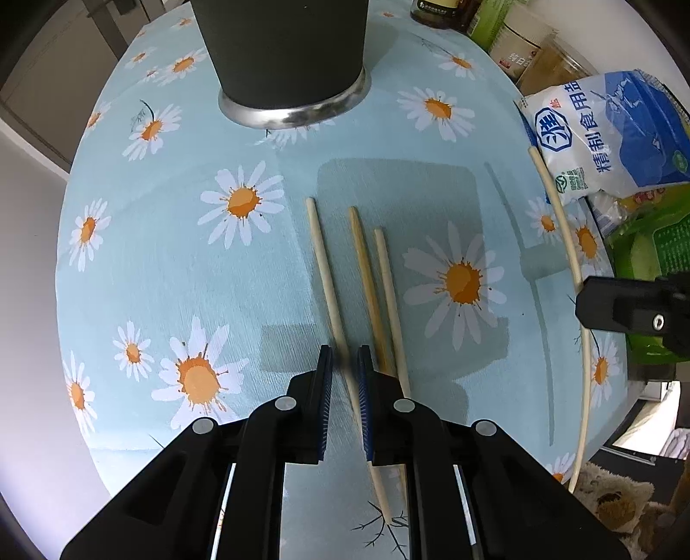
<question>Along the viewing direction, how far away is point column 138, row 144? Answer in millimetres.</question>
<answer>146</answer>
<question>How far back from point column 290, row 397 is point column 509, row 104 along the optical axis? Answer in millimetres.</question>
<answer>86</answer>
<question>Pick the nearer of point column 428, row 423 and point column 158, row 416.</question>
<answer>point column 428, row 423</answer>
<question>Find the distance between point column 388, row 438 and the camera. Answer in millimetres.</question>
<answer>68</answer>
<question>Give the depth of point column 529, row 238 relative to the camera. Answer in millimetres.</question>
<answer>144</answer>
